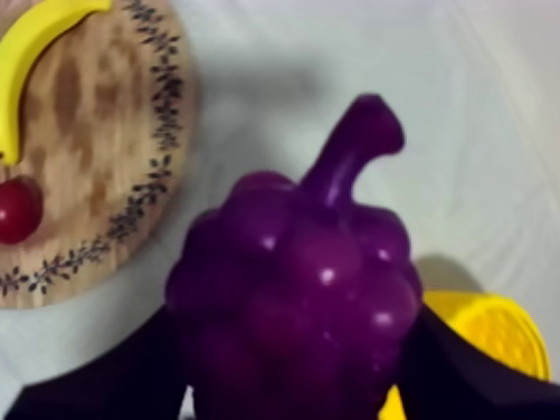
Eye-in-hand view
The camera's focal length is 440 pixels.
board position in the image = column 89, row 145
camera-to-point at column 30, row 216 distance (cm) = 27.2
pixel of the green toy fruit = No green toy fruit in view.
